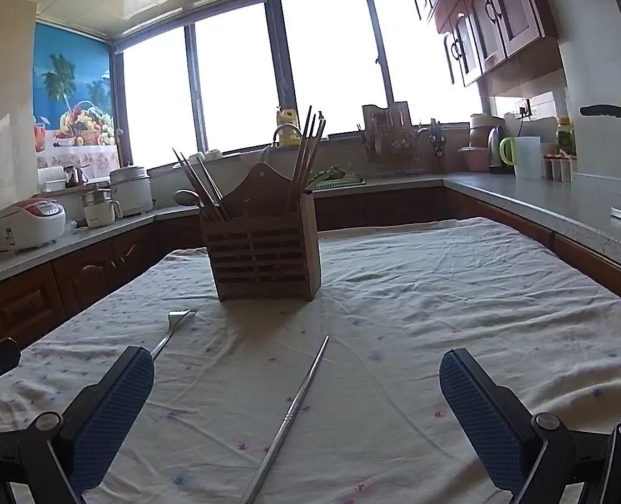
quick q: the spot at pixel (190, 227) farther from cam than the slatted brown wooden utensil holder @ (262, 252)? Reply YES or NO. YES
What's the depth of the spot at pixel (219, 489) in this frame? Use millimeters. 162 mm
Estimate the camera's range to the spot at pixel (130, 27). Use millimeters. 2013 mm
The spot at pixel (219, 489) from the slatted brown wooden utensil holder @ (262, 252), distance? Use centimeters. 31.5 cm
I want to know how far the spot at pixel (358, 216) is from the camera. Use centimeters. 148.6 cm
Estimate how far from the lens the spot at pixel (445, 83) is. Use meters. 1.839 m
